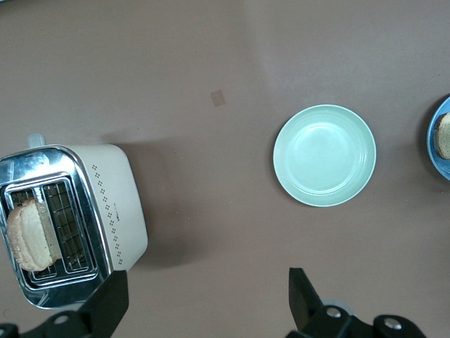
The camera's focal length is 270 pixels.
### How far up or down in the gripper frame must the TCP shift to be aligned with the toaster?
Up 2.4 centimetres

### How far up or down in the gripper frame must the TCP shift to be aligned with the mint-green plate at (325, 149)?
Up 7.3 centimetres

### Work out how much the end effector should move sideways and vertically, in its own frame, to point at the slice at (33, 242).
Left 26.3 centimetres, down 5.6 centimetres

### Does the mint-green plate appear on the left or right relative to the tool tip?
Right

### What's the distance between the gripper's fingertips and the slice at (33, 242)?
34.2 centimetres

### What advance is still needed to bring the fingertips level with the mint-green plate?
39.2 centimetres

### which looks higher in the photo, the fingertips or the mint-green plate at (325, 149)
The mint-green plate at (325, 149)

